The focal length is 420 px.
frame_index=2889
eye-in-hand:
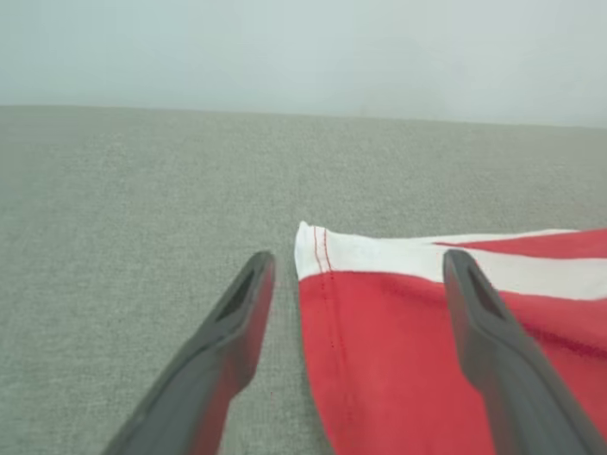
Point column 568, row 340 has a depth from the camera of 19.8cm.
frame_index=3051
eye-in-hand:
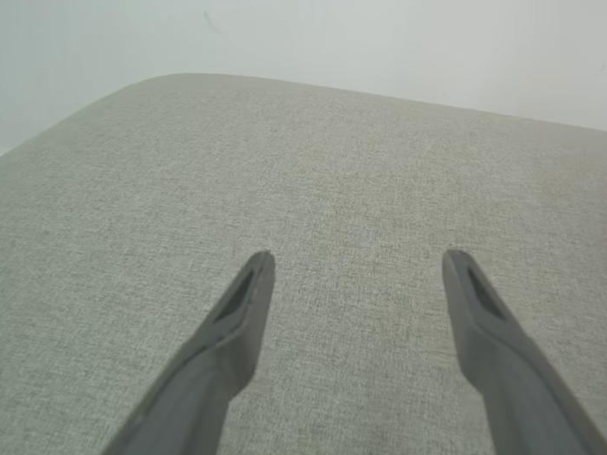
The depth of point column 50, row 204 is 28.3cm.
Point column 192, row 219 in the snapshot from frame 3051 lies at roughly 26.5cm from the camera.
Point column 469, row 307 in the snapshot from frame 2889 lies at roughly 8.6cm from the camera.
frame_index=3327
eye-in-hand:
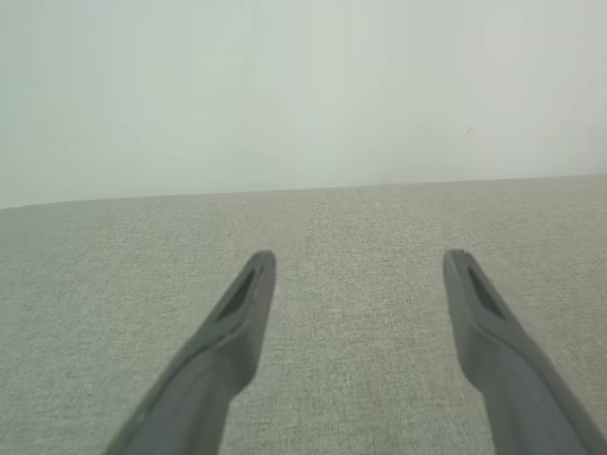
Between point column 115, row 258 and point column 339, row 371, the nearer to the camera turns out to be point column 339, row 371.
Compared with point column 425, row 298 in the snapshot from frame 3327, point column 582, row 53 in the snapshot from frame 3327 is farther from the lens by 27.6cm.
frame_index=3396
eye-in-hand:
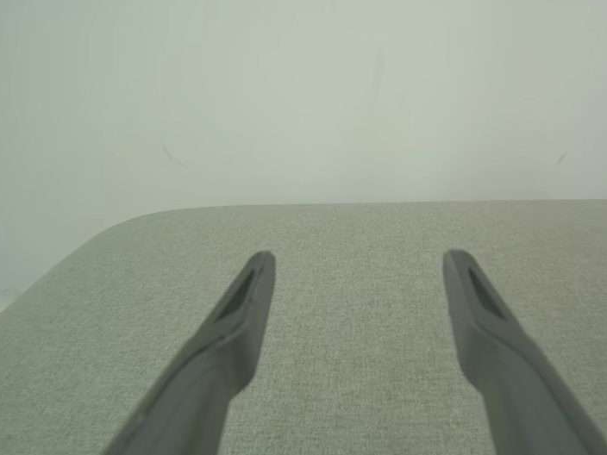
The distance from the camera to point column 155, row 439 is 6.4cm.
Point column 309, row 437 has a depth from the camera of 22.0cm.
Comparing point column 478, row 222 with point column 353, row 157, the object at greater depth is point column 353, row 157.
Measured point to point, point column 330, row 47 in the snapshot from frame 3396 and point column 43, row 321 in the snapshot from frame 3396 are 47.3cm apart.
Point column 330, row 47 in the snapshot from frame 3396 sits 59.2cm from the camera.
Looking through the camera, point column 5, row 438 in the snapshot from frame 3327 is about 18.8cm away.
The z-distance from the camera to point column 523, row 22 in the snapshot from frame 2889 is 52.3cm.
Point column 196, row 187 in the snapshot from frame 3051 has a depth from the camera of 29.2cm.
